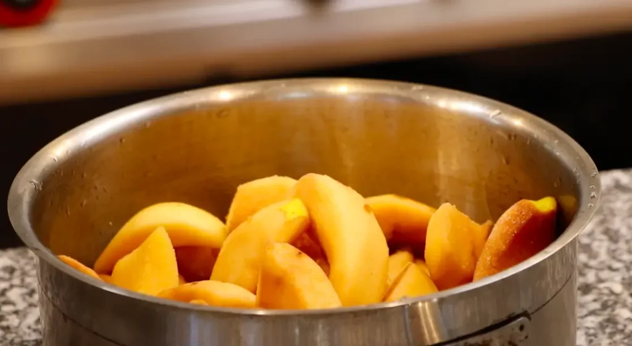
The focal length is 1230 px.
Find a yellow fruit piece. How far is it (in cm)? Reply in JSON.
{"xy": [175, 224], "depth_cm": 49.2}
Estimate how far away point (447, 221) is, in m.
0.465
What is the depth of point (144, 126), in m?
0.530
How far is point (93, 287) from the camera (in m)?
0.390
